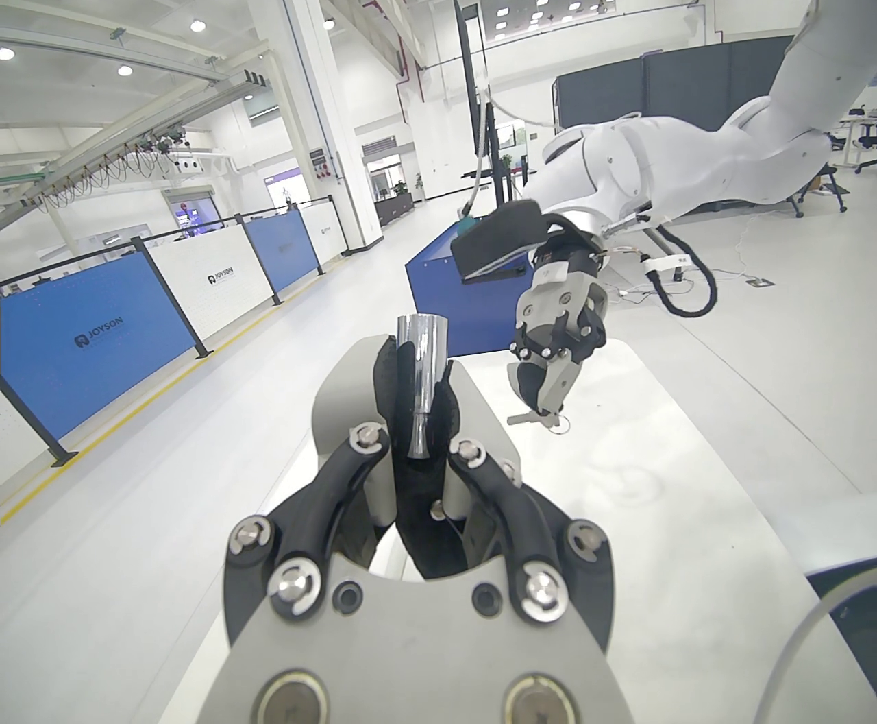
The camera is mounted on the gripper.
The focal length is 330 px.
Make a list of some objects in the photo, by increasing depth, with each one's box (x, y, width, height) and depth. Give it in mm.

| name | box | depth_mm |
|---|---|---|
| white desk | [162, 341, 715, 383] | 268 |
| blue barrier panel | [406, 222, 126, 135] | 783 |
| blue barrier panel | [0, 254, 193, 184] | 2307 |
| dark gray partition screen | [554, 36, 237, 94] | 2528 |
| white barrier panel | [150, 225, 121, 114] | 3702 |
| blue barrier panel | [245, 209, 73, 82] | 4726 |
| white barrier panel | [299, 201, 48, 62] | 5606 |

